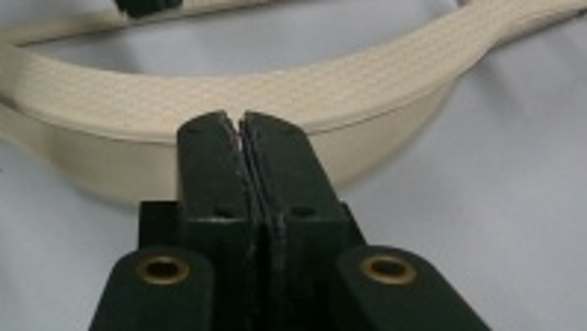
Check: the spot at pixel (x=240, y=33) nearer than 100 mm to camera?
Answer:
Nope
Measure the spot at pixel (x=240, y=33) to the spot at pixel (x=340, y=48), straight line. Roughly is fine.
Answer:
roughly 3 cm
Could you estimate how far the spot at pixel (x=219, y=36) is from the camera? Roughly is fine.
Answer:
19 cm, roughly.
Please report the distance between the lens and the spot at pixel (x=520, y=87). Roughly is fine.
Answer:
I'd say 18 cm.
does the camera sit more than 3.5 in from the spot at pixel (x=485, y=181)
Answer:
Yep
